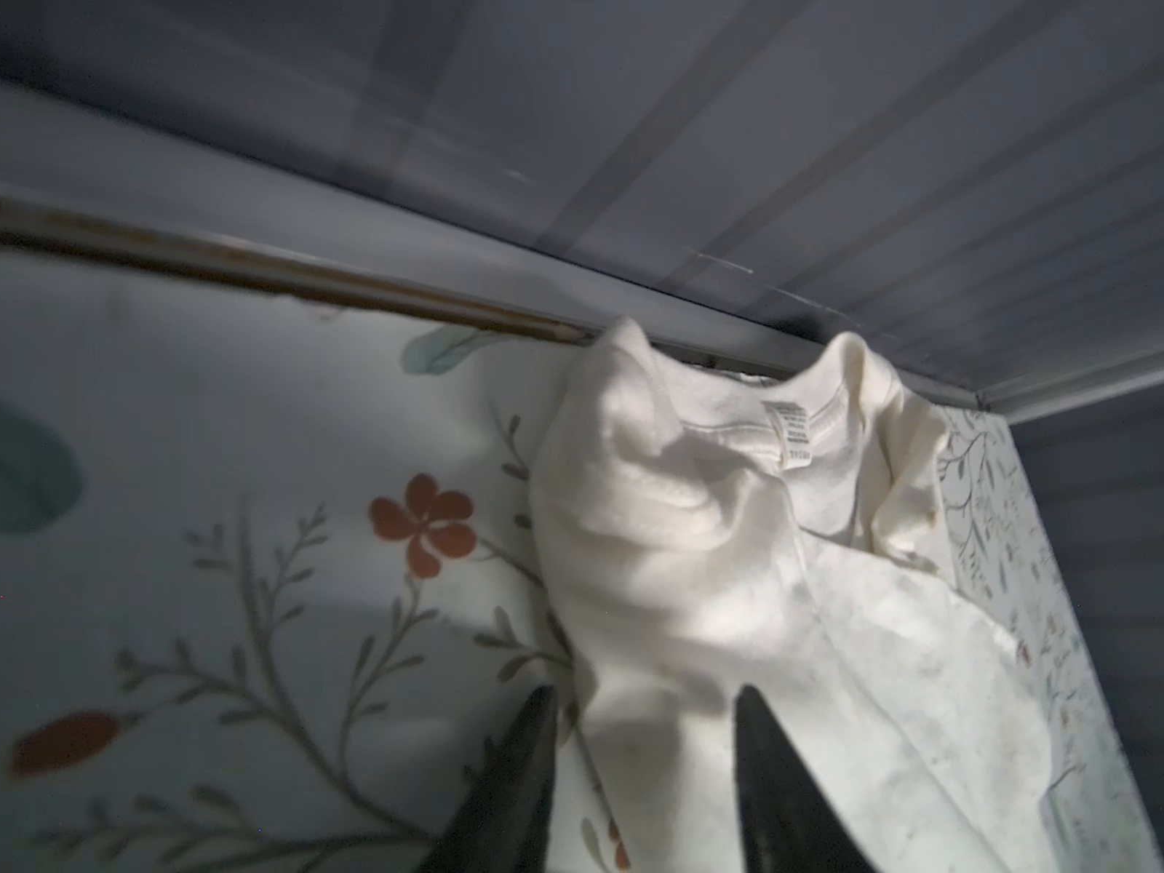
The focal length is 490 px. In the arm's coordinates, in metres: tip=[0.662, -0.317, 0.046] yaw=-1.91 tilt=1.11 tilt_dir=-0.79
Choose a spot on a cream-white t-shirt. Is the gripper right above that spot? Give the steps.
Cream-white t-shirt: pixel (698, 575)
Where the gripper would land: (605, 720)
Gap right in the picture ≈ 0.016 m
Gap up in the picture ≈ 0.027 m
Picture right, in the arm's axes = (cos(yaw), sin(yaw)) = (cos(-1.91), sin(-1.91)) = (-0.333, -0.943)
Picture up, in the arm's axes = (-sin(yaw), cos(yaw)) = (0.943, -0.333)
Move = gap right * picture right + gap up * picture up = 0.016 * (-0.333, -0.943) + 0.027 * (0.943, -0.333) = (0.020, -0.024) m
Target = tip + move = (0.662, -0.317) + (0.020, -0.024) = (0.682, -0.341) m
Distance to move = sqrt(0.020^2 + (-0.024)^2) = 0.031 m
Lined up (within 0.02 m)? 0.031 >= 0.02, so no
